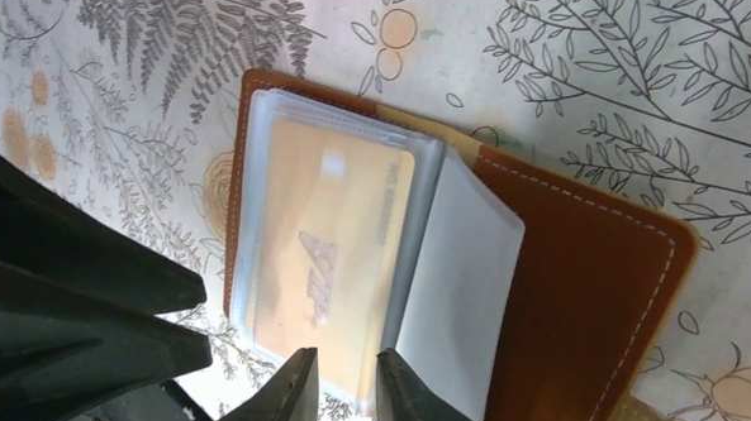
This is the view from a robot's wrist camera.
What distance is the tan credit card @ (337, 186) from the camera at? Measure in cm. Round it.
Approx. 17 cm
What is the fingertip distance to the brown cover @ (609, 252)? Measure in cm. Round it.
Approx. 7 cm
